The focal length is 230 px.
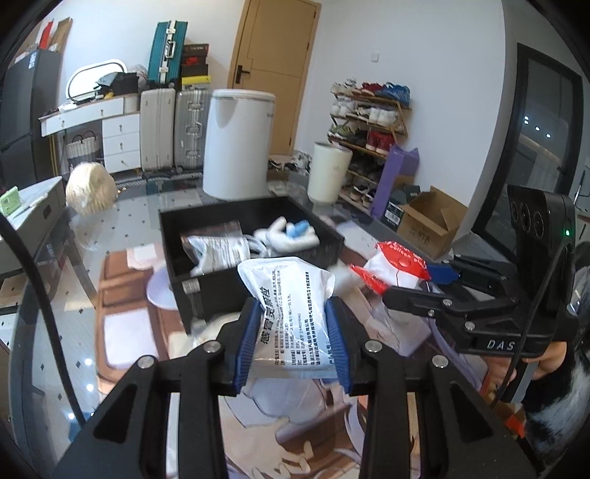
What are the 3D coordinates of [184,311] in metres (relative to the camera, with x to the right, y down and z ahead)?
(-0.091, 0.056, 0.168)

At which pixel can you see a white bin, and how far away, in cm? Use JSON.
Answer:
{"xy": [237, 143], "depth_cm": 39.3}

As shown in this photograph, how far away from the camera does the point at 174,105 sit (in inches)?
55.01

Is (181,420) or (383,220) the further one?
(383,220)

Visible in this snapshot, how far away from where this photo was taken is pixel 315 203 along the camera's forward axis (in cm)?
50.0

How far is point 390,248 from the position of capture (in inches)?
7.33

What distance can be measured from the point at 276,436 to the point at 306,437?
0.078 ft

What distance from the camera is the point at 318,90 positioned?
2106 millimetres

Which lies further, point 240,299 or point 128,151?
point 128,151

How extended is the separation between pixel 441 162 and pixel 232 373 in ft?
5.725

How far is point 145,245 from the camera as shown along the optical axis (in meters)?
0.282

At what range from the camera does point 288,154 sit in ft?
8.954

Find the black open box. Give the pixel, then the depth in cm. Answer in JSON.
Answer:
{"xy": [207, 287], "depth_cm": 16.9}

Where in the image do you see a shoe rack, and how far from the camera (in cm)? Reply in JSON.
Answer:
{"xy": [368, 125], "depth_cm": 150.2}

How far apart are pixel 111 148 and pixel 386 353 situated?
6.994 feet

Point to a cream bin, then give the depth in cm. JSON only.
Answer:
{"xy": [328, 172], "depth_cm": 44.9}

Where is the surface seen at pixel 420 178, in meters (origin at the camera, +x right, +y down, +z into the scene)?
(0.955, -0.504, 1.472)

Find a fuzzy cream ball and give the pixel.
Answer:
[90, 188]

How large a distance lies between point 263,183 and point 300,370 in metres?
0.441

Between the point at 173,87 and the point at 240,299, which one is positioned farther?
the point at 173,87

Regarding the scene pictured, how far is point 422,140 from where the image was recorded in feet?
4.473

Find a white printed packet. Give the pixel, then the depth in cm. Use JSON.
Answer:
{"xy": [217, 250], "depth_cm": 23.7}

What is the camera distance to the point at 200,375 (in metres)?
0.062
